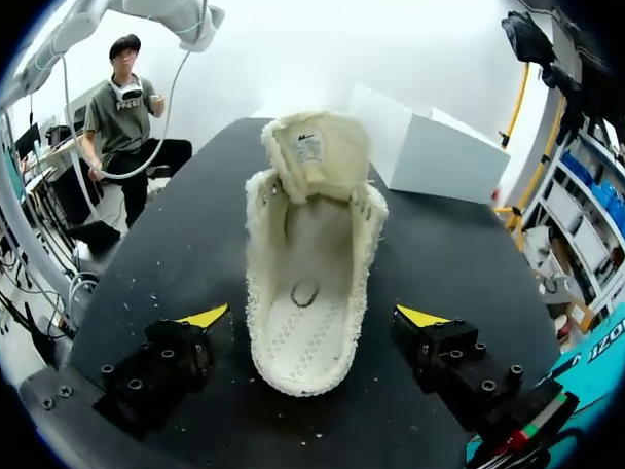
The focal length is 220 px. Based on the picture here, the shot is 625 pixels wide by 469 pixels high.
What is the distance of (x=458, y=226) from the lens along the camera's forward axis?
30.9 centimetres

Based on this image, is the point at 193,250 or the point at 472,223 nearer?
the point at 193,250

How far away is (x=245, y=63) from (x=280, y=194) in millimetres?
1254

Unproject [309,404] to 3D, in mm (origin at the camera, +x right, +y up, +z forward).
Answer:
(-2, -127, 125)

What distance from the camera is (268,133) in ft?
0.484

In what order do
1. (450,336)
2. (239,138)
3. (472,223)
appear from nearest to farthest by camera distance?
(450,336), (472,223), (239,138)

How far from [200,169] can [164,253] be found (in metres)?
0.200

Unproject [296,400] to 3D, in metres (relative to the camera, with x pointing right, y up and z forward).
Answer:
(-0.012, -0.123, 0.127)

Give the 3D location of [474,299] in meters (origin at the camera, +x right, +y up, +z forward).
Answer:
(0.200, -0.081, 0.205)

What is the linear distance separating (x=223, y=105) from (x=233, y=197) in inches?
47.54

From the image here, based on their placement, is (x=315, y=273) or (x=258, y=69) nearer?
(x=315, y=273)

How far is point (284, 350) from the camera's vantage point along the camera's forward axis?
0.142 metres

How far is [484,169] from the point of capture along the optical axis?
0.324 meters

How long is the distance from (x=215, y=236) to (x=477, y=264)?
14.04 inches

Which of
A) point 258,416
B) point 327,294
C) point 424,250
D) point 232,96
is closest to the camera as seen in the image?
point 258,416

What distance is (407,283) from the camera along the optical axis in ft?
0.713

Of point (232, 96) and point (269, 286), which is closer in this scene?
point (269, 286)

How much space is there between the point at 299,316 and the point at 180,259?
0.143 meters

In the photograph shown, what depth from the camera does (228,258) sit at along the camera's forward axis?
214 mm

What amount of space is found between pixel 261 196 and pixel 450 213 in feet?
1.122

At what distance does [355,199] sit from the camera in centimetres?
18.8

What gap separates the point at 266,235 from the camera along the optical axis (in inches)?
6.03

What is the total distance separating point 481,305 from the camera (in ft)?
0.650
